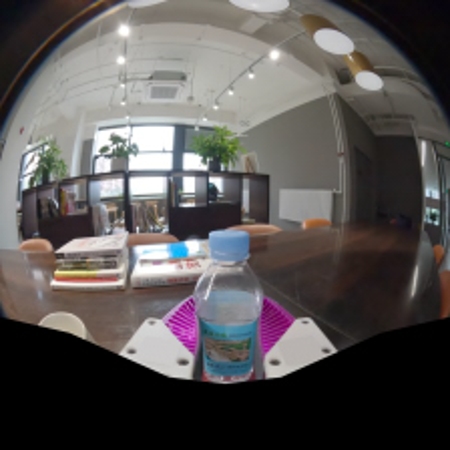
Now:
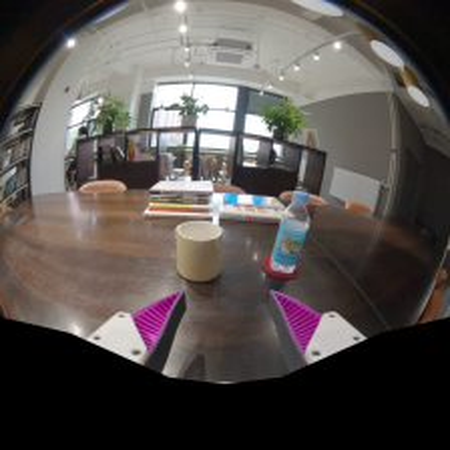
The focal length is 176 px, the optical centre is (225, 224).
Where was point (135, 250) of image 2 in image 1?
hidden
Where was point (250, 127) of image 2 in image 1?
[186, 166]
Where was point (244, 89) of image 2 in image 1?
[179, 127]
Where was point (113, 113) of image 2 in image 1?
[49, 161]
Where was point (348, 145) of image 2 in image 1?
[290, 163]
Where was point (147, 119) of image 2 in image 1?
[89, 168]
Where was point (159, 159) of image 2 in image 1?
[91, 211]
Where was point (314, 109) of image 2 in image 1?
[251, 135]
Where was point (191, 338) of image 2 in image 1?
out of view
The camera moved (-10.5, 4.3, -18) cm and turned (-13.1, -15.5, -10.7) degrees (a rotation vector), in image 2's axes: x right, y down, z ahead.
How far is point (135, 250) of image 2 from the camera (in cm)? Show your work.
In image 1: hidden, so can't triangulate
Depth by eye ≈ 38.0 cm
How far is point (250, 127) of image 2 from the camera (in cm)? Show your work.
In image 1: (186, 166)
Lens distortion: too large to triangulate
Depth by eye ≈ 551.8 cm
